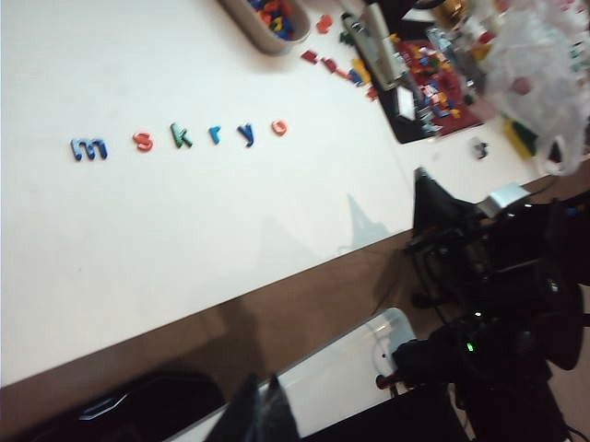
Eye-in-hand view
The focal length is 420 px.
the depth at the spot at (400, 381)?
It's about 596 mm away.
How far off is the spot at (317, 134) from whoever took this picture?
Around 687 mm.
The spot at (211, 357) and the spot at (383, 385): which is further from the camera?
Probably the spot at (211, 357).
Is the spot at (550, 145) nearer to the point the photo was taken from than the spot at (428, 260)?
no
